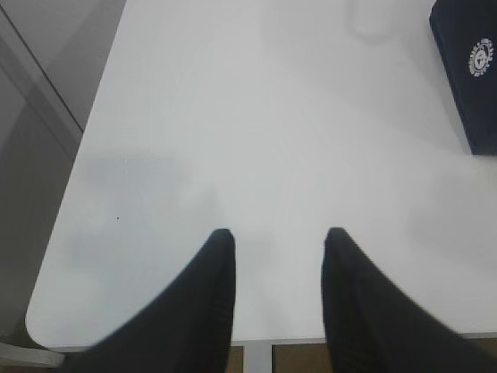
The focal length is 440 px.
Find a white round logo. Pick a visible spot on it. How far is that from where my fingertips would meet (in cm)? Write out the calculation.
Where the fingertips would meet: pixel (279, 273), depth ≈ 12.0 cm
White round logo: pixel (480, 56), depth ≈ 35.5 cm
Ahead = object depth - fingertip depth = 35.5 - 12.0 = 23.5 cm
Right of the fingertips ≈ 16.6 cm
Down from the fingertips ≈ -10.5 cm
Distance = √(ahead² + right² + down²) = √(23.5² + 16.6² + (-10.5)²) = 30.6 cm
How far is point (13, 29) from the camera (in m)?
0.667
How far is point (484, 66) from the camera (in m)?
0.349
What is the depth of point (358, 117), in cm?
40.9
